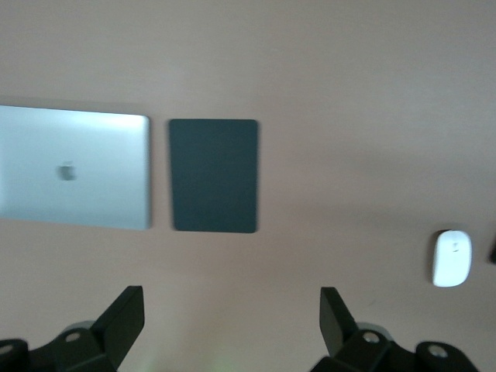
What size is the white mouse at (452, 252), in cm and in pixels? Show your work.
True span ~ 10.7 cm
Edge pixels: (451, 286), (453, 230)
Span in the image = sqrt((453 - 451)**2 + (286 - 230)**2) = 56 px
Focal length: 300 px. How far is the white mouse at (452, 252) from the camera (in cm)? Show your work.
Depth = focal length * true span / span in the image = 300 * 10.7 / 56 = 57.3 cm
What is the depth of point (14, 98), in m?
0.526
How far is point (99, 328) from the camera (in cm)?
11.4
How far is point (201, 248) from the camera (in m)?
0.578
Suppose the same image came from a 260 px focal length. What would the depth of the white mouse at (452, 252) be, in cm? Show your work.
Depth = focal length * true span / span in the image = 260 * 10.7 / 56 = 49.7 cm
